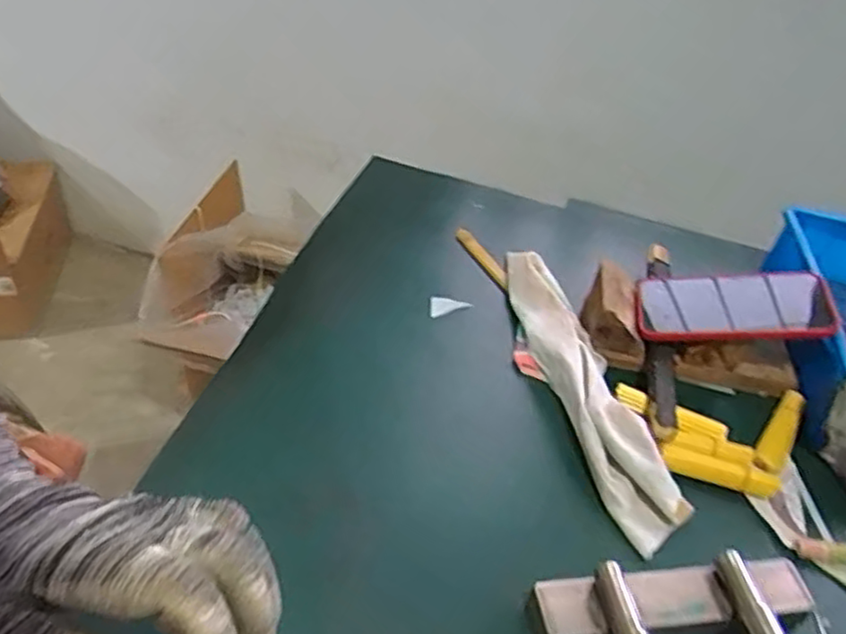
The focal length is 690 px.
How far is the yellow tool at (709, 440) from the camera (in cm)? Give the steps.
Edges: (614, 394), (804, 403)
True size across the view ~ 16.7 cm
Apparent size = sqrt((804 - 614)**2 + (403 - 394)**2) = 190 px
Distance from the camera = focal length * true size / apparent size = 690 * 16.7 / 190 = 60.6 cm
